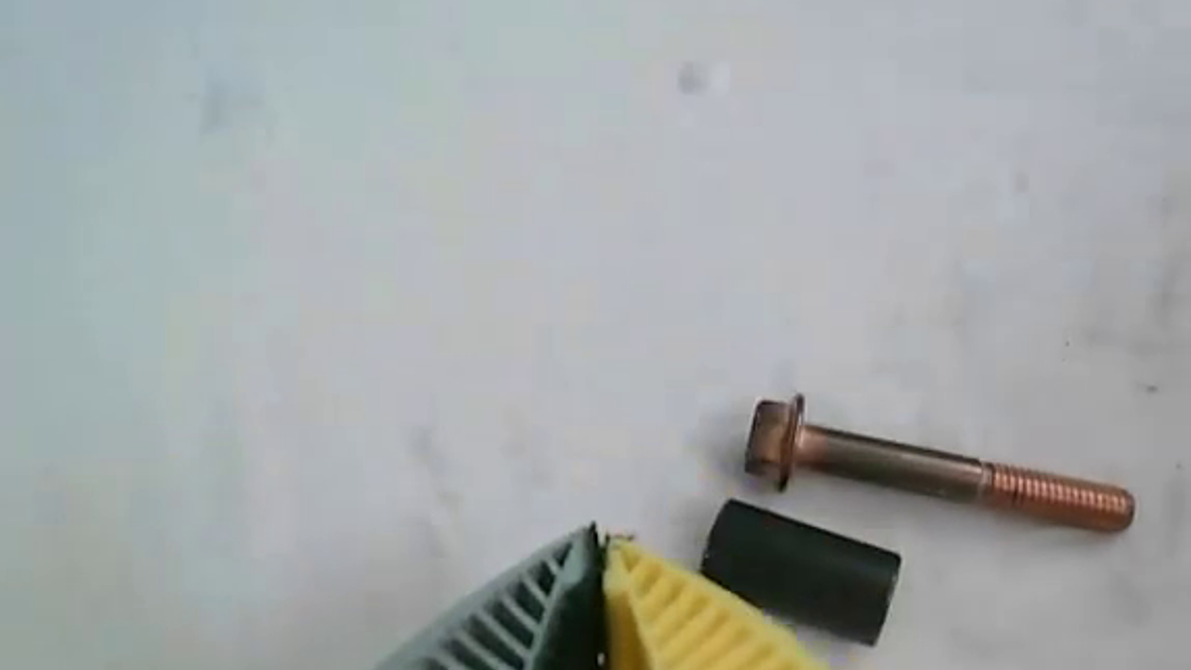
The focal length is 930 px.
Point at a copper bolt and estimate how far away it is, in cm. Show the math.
Position in the image: (938, 471)
Opposite edges: (750, 435), (1128, 490)
Apparent size = sqrt((1128 - 750)**2 + (490 - 435)**2) = 382 px
Physical size ~ 7.2 cm
Distance = focal length * physical size / apparent size = 930 * 7.2 / 382 = 17.5 cm
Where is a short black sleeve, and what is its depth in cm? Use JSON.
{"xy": [804, 573], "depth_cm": 17.1}
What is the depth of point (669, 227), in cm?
23.0
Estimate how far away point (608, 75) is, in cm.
26.5
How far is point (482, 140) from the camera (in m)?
0.259
